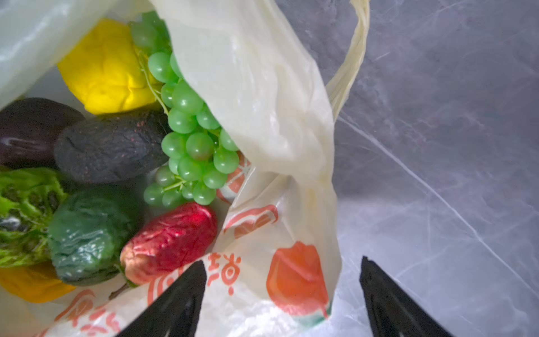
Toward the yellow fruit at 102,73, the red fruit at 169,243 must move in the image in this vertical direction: up.
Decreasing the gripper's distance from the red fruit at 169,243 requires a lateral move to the left.
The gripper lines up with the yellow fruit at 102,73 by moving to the left.
